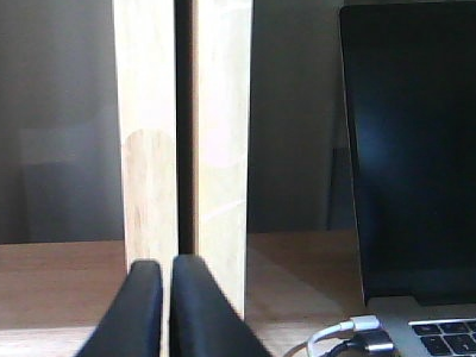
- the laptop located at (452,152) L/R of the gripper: right
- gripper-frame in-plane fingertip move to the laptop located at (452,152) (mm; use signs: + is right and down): (212, 88)
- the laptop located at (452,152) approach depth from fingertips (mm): 295
